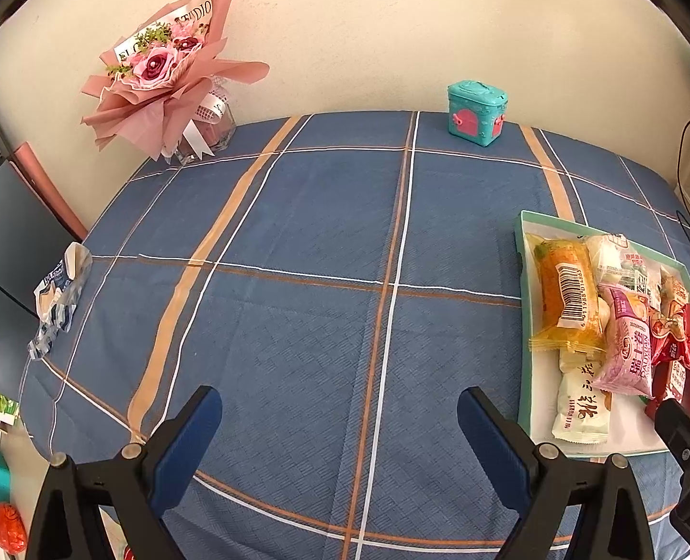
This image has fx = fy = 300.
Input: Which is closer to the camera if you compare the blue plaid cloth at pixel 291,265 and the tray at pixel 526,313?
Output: The nearer one is the tray.
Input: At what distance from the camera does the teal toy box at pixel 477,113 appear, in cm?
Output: About 34.9 cm from the camera.
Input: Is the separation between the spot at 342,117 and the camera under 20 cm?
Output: No.
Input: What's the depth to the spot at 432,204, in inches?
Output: The depth is 12.6 in.
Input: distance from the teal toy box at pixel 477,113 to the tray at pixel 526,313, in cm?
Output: About 30.6 cm apart.
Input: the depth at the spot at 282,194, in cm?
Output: Looks like 37.1 cm.
